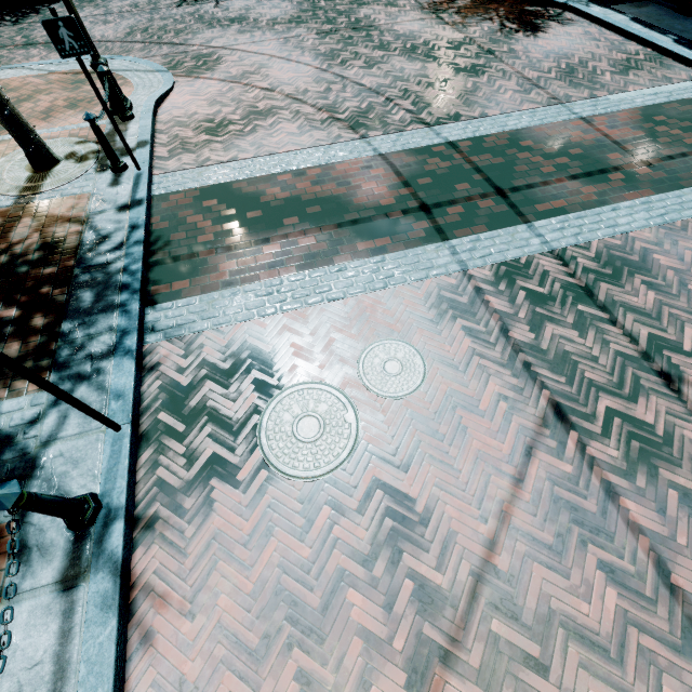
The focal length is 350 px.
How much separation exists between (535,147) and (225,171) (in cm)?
558

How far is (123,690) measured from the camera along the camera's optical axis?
97.8 inches

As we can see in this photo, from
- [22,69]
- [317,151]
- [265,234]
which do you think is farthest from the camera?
[22,69]

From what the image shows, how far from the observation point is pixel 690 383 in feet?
12.0

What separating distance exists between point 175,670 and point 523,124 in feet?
30.0

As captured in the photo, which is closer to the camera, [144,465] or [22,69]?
[144,465]

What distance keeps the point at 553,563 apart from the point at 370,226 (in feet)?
14.7

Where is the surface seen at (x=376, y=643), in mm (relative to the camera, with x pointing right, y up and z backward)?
(231, -2230, -2590)

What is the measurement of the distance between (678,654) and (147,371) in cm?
526

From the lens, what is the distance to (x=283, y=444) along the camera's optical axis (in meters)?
3.42

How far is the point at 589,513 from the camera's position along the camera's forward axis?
9.91 ft

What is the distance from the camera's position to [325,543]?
2.96 metres

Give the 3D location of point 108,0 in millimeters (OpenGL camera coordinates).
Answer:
(-8585, 12496, -12516)

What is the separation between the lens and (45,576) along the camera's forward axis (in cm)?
276

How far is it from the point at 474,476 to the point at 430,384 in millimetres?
993

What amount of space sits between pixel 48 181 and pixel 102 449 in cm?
532

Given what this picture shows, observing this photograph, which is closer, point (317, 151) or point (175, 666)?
point (175, 666)

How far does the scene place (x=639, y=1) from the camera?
1013cm

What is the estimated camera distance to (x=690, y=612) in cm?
263

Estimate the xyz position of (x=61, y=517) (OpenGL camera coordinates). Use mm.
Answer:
(-2261, -1360, -2746)

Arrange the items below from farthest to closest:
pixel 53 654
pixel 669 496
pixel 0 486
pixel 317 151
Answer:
pixel 317 151 > pixel 669 496 > pixel 53 654 > pixel 0 486

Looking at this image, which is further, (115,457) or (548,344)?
(548,344)

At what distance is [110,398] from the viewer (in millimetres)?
3598
